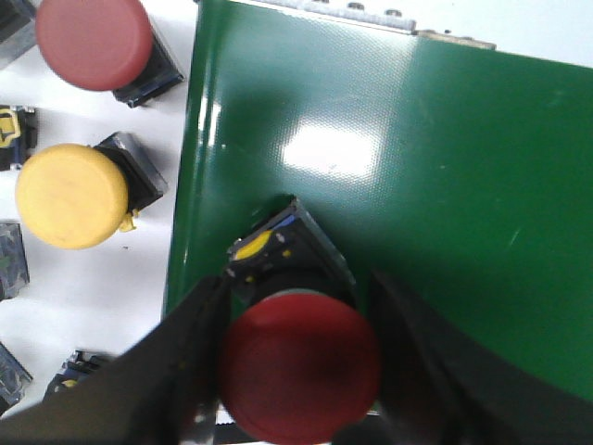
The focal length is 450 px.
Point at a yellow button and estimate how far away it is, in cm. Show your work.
Position in the image: (70, 189)
Endpoints: (16, 196), (127, 196)
Size in the image = 127 - 16 = 111 px
True size ~ 3.8 cm
Depth = focal length * true size / size in the image = 450 * 3.8 / 111 = 15.4 cm
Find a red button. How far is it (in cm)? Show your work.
Position in the image: (95, 42)
Endpoints: (39, 45), (151, 45)
Size in the image = 151 - 39 = 112 px
True size ~ 3.7 cm
Depth = focal length * true size / size in the image = 450 * 3.7 / 112 = 14.9 cm
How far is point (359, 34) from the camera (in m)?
0.168
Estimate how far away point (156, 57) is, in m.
0.191
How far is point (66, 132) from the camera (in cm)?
23.1
